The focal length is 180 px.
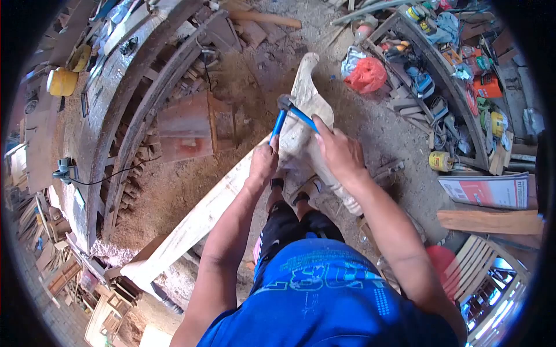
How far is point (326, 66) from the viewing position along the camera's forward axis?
987 mm

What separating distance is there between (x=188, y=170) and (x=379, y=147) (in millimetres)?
1434

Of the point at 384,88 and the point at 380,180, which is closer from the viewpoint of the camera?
the point at 384,88

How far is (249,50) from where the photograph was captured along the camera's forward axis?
950 mm

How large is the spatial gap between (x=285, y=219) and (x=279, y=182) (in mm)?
474

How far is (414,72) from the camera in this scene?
72.8cm

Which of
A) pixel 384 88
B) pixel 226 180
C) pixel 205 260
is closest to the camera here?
pixel 205 260

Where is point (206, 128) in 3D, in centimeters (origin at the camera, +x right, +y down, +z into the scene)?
(-30.0, -20.2, 69.6)

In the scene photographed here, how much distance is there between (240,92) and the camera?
1088 millimetres

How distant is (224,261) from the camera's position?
32.6cm

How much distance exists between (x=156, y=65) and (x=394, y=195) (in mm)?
1966

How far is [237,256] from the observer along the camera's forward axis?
0.364m

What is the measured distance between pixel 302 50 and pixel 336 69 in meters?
0.264

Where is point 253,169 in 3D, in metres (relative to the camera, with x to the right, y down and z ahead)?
(-0.061, -0.018, 0.453)

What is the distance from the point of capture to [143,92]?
101.0cm

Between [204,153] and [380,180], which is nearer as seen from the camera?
[204,153]

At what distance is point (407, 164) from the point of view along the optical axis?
113.9cm

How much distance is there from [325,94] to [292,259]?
1.047 meters

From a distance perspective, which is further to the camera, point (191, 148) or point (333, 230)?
point (191, 148)

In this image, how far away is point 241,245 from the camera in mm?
377

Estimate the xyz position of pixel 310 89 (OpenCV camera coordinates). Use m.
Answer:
(0.101, -0.269, 0.499)

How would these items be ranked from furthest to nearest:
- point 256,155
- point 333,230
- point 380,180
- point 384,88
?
point 380,180 → point 384,88 → point 333,230 → point 256,155

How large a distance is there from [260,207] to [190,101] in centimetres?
90.3
